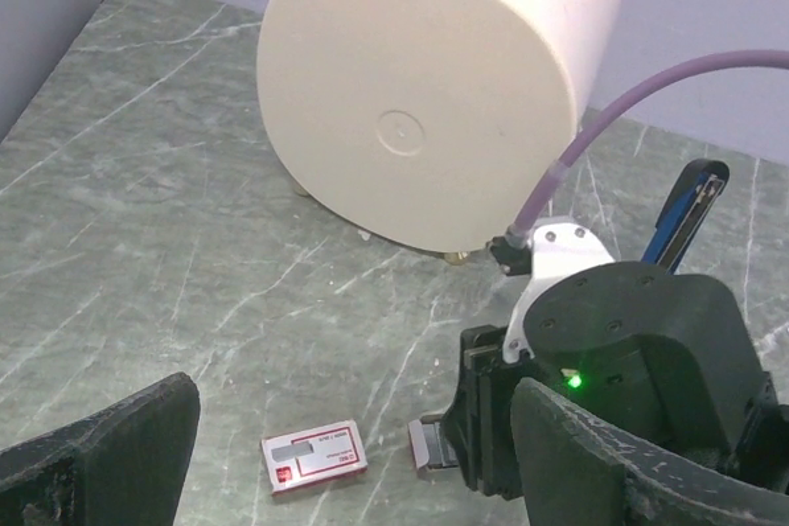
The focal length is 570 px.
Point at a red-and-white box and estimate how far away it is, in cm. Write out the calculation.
Pixel: (317, 455)
Endpoints: (268, 467), (361, 444)
Size in pixels = √((361 - 268)² + (467 - 444)²) = 96 px
Actual size ≈ 6.7 cm
Depth = focal length × actual size / size in pixels = 570 × 6.7 / 96 = 39.8 cm
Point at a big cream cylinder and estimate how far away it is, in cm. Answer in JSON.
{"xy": [422, 93], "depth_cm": 36.6}
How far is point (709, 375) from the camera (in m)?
0.184
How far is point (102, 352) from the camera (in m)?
0.418
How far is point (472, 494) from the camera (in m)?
0.423
